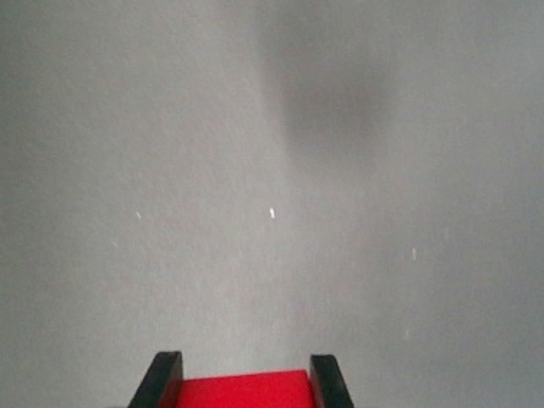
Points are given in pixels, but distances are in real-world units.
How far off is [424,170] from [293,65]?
75mm

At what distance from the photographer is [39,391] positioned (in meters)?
0.30

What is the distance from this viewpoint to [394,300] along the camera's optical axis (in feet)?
0.89

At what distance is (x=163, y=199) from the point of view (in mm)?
261

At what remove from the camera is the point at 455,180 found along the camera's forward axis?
0.25 metres

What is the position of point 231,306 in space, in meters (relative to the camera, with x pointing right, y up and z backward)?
(-0.020, -0.051, -0.279)

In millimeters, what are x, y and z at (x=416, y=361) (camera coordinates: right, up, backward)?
(73, -80, -284)

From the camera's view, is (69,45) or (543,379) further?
(543,379)

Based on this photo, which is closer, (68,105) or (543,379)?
(68,105)

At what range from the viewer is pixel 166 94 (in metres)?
0.24

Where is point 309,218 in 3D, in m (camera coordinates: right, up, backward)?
(0.017, -0.007, -0.260)

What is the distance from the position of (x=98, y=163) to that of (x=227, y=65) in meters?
0.07

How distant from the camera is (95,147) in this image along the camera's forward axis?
25.4cm

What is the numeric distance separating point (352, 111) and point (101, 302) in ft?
0.51

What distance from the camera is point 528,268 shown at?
0.26 metres

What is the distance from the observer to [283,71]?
0.780 feet

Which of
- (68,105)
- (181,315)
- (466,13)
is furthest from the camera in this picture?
(181,315)

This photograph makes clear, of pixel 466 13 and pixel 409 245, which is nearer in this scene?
pixel 466 13

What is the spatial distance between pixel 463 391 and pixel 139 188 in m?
0.19

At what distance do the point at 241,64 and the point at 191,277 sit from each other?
106 mm

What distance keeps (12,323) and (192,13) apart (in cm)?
18.4

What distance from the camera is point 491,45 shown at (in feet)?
0.75

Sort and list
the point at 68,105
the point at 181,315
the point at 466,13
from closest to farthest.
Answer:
1. the point at 466,13
2. the point at 68,105
3. the point at 181,315
